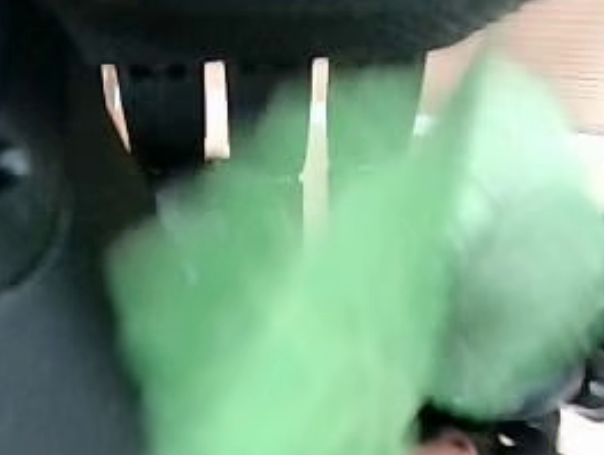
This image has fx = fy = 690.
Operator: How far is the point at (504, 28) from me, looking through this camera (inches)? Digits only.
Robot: 8.5
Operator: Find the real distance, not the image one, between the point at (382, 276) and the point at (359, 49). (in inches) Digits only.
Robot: 1.1
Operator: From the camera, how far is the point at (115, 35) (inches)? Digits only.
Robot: 2.9
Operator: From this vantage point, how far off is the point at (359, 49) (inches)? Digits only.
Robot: 3.1
